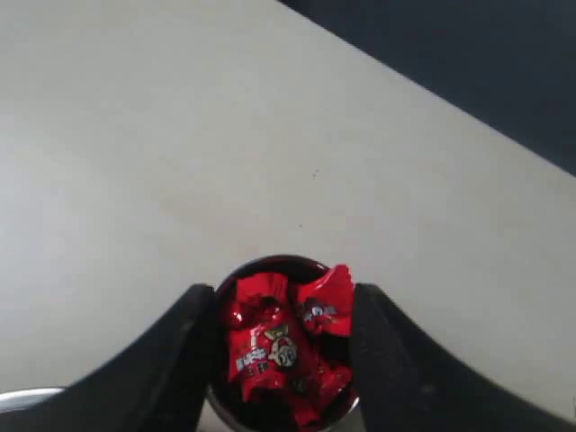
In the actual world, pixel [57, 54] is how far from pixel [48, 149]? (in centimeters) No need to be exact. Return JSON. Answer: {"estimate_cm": 7}
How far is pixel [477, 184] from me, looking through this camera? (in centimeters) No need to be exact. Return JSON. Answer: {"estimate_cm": 28}
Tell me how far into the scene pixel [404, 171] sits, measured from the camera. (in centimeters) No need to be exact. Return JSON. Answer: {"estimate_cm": 28}
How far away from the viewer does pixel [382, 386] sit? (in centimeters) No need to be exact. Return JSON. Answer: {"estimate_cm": 9}
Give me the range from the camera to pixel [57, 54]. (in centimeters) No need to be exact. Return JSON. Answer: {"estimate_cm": 30}
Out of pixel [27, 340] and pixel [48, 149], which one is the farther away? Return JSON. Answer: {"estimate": "pixel [48, 149]"}
